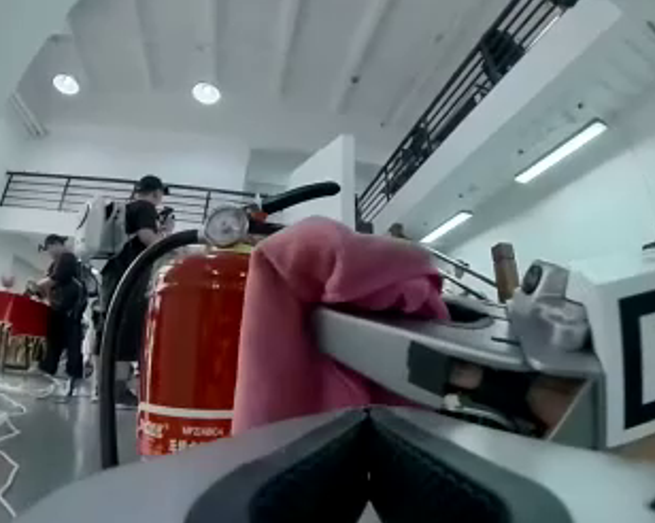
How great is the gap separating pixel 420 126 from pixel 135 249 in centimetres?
420.7

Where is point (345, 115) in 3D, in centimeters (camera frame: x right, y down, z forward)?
(39.3, -361.7, 754.3)

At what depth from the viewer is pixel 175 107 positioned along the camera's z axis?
6.492 metres

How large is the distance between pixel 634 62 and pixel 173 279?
3.641 m

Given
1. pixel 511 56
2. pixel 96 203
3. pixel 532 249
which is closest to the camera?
pixel 96 203

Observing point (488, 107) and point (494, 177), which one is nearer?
point (488, 107)

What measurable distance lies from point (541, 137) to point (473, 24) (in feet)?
11.469

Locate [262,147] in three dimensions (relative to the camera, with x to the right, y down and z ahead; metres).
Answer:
(-1.462, -2.508, 6.896)

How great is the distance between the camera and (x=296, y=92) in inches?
270.96

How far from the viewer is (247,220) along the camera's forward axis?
27.2 centimetres

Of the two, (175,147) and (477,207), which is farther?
(175,147)

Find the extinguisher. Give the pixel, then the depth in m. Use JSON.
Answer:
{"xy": [190, 353], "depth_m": 0.199}

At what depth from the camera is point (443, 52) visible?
5.480 meters

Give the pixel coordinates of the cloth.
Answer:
(286, 330)

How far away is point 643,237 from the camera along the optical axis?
86.09 inches

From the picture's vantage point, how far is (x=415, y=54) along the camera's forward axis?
562.7 centimetres

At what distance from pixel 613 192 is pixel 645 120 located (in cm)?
81.5

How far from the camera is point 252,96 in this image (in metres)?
7.024

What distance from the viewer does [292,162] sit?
24.530 feet
